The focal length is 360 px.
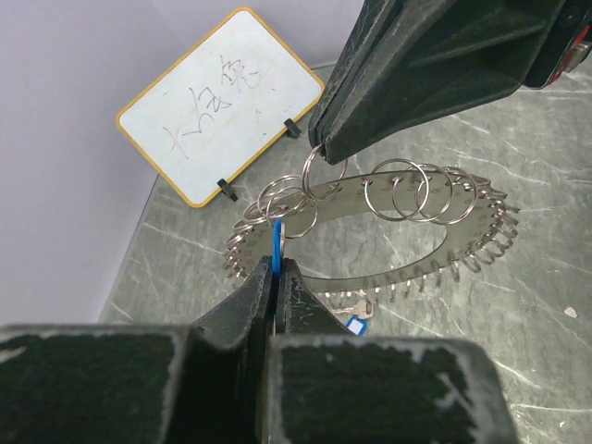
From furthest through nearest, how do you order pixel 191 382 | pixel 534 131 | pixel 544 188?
1. pixel 534 131
2. pixel 544 188
3. pixel 191 382

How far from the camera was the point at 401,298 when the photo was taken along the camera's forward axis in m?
0.42

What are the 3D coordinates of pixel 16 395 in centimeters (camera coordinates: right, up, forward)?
(-2.4, -1.5, 3.1)

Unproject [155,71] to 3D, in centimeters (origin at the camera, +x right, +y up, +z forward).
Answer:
(-27.6, 30.3, 71.4)

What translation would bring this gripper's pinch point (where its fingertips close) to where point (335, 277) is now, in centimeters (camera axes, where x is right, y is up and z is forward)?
(5.1, -4.9, 31.9)

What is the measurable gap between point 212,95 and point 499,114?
0.43 meters

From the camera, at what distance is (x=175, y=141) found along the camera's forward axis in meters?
0.59

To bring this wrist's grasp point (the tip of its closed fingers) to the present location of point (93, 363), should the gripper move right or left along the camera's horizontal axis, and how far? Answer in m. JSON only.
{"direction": "left", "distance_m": 0.020}

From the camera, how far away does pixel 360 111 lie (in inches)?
4.30

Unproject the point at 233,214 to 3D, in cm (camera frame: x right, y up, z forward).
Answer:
(-10.0, 1.7, 58.8)

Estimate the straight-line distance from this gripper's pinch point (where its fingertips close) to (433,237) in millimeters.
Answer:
336

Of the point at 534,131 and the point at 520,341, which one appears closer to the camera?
the point at 520,341

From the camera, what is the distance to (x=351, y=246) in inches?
18.88

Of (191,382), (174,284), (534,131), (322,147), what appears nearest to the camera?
(191,382)

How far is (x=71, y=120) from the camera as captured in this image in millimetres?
570

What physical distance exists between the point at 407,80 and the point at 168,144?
0.54 metres

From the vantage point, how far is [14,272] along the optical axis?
502 millimetres

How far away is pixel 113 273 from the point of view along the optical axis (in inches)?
25.08

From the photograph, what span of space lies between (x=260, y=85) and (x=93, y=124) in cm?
28.8

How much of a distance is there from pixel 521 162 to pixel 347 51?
423mm

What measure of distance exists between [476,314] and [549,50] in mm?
322

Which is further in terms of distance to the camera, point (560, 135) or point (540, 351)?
point (560, 135)

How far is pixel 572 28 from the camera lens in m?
0.12

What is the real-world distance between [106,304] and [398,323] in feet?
1.56

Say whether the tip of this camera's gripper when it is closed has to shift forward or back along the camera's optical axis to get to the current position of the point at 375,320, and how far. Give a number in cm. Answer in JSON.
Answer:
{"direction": "forward", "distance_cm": 27.4}

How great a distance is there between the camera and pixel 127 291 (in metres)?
0.60

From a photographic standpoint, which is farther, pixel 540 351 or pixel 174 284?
pixel 174 284
